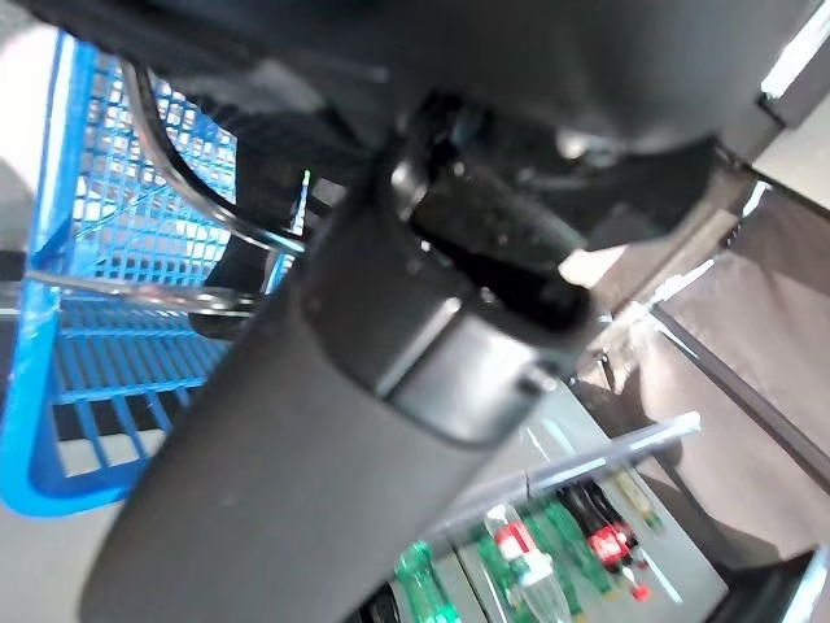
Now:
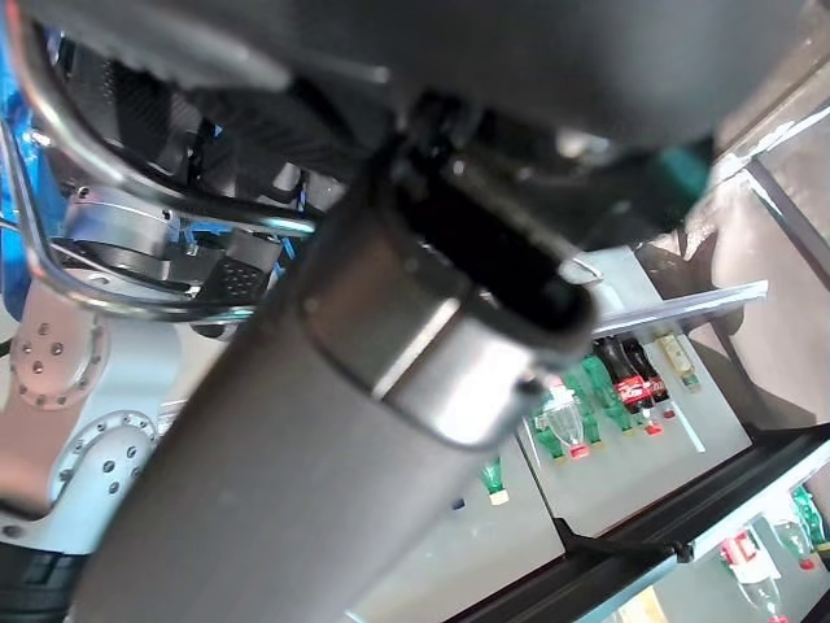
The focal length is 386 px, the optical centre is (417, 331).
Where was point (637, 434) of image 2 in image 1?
[621, 599]
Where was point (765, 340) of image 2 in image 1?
[708, 470]
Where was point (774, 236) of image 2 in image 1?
[689, 370]
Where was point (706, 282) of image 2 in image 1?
[640, 416]
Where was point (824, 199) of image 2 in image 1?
[723, 337]
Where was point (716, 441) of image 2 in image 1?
[693, 590]
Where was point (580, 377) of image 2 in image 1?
[545, 527]
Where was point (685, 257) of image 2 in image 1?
[616, 392]
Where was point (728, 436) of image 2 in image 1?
[703, 582]
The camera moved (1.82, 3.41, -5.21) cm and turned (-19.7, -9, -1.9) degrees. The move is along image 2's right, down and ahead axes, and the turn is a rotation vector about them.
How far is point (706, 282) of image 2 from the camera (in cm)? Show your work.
Match in image 1: (640, 416)
Lens distortion: small
Corrected for the turn = (640, 416) rotated by (19.7, 9, 1.9) degrees = (723, 292)
Shift in x = 723 - 706 = 17 px
Pixels from centre = 723 - 417 = 306 px
Depth = (focal length * move right - pixels from centre * move ahead) / shift = (386 * 1.82 - 306 * (-5.21)) / 17 = (702.52 - (-1594.26)) / 17 = 2296.78 / 17 = 135.1 cm
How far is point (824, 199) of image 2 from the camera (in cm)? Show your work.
Match in image 1: (723, 337)
Lens distortion: too large to triangulate
Estimated depth ~ 104.6 cm
